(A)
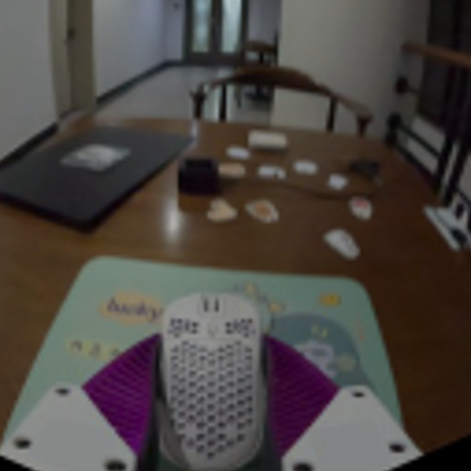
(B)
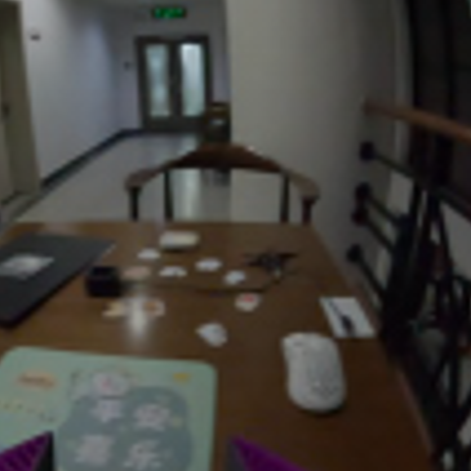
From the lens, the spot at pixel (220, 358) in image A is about 13.3 cm away.
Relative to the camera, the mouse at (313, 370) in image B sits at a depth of 39.5 cm.
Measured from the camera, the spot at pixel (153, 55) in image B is 636.1 cm away.
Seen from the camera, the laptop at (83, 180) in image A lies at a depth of 39.3 cm.
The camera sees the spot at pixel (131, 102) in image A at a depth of 366.7 cm.
